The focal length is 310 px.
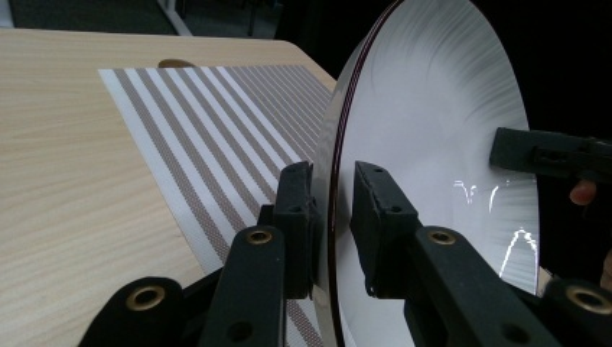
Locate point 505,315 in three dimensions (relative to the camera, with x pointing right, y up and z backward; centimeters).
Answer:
(3.2, -2.3, -5.0)

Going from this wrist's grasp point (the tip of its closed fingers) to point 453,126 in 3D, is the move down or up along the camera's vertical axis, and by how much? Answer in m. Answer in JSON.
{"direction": "up", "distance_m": 0.034}

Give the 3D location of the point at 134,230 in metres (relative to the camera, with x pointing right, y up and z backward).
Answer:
(-0.125, -0.041, -0.227)

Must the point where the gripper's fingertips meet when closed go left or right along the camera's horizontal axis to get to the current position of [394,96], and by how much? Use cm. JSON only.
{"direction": "right", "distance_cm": 3.1}

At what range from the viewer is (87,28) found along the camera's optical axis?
1.406 m

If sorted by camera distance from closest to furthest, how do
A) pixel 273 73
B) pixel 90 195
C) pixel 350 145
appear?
pixel 350 145
pixel 90 195
pixel 273 73

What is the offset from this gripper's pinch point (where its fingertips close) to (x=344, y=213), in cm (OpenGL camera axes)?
(0.4, -0.7, -0.1)

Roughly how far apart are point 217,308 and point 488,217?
184 mm

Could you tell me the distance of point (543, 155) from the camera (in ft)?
0.592

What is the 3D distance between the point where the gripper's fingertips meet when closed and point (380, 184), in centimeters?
2.7

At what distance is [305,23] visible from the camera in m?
1.375

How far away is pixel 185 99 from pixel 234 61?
130 millimetres

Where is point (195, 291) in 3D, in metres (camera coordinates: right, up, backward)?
(-0.023, -0.025, -0.066)

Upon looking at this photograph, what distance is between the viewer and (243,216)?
27.0cm

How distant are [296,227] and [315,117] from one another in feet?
1.178

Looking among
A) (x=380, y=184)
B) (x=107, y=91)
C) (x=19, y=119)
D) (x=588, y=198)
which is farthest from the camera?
(x=107, y=91)

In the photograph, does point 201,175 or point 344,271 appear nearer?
point 344,271

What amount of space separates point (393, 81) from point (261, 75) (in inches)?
13.55

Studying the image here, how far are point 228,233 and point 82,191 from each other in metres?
0.112

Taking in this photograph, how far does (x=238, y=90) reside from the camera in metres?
0.402

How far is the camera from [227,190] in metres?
0.284

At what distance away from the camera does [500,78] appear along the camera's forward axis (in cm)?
17.6

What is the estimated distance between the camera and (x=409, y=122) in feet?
0.523

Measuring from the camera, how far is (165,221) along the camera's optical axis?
0.241 meters

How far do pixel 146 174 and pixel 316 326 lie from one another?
0.184 m

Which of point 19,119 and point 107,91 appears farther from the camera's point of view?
point 107,91
